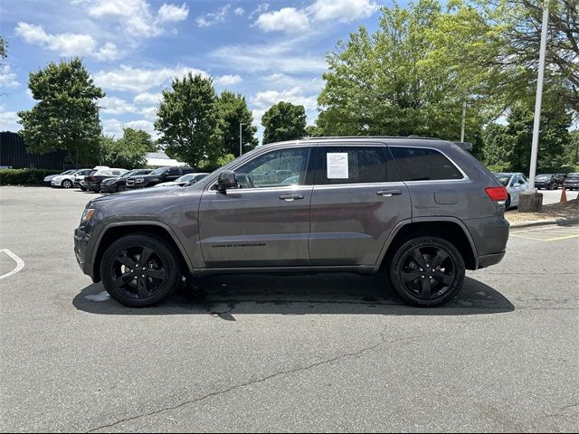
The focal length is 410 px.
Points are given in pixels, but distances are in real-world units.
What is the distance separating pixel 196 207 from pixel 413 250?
2432 millimetres

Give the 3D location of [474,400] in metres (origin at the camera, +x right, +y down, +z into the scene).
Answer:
(1.27, 1.27, 2.79)

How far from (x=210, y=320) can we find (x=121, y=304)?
1.16 metres

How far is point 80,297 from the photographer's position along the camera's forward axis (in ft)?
16.1

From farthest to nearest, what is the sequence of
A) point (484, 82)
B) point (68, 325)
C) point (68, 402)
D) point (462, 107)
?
point (462, 107)
point (484, 82)
point (68, 325)
point (68, 402)

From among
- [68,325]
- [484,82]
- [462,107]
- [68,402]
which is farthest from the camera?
[462,107]

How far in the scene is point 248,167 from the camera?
15.0 feet

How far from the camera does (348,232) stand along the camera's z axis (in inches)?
175

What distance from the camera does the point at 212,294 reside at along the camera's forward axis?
503cm

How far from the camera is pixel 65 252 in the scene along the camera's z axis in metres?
7.38

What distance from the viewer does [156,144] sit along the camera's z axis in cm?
3703

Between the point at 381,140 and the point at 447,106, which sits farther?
the point at 447,106

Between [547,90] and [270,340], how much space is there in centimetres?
1541

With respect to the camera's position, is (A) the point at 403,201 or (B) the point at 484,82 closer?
(A) the point at 403,201

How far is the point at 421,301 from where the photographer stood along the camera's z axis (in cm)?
455

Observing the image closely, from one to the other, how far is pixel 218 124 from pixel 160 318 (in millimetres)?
34747

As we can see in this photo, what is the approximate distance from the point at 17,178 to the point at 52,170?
2903mm

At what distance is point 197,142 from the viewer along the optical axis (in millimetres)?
34969

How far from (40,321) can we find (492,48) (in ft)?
45.0

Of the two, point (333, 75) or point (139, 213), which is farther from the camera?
point (333, 75)

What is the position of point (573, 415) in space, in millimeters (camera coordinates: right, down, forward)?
(1837, 1286, 2633)

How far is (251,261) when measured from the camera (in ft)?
14.7

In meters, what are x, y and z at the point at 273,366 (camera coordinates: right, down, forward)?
(-0.13, 1.20, 3.26)
